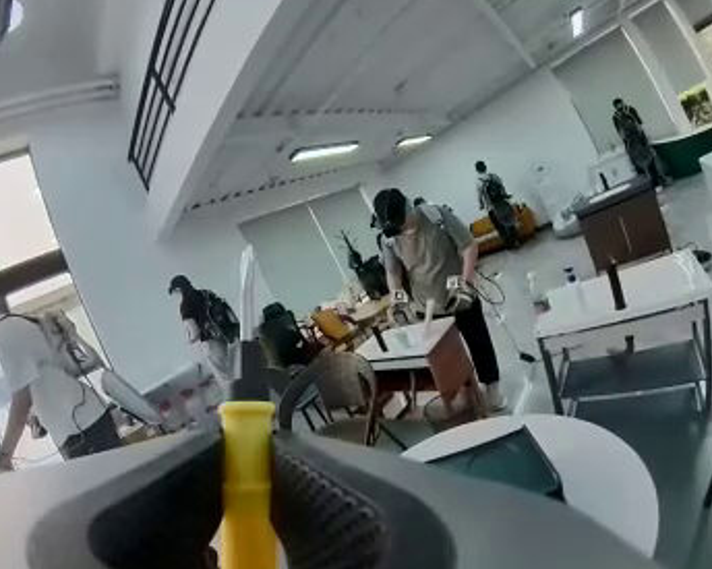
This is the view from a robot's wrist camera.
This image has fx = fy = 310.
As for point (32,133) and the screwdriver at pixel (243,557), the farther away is point (32,133).
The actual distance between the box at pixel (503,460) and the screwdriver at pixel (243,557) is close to 49 cm.
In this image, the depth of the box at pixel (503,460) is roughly 46 cm.
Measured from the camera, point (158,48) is 207 cm away.
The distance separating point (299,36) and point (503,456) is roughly 263 cm.
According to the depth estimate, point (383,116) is 439 cm from the camera.
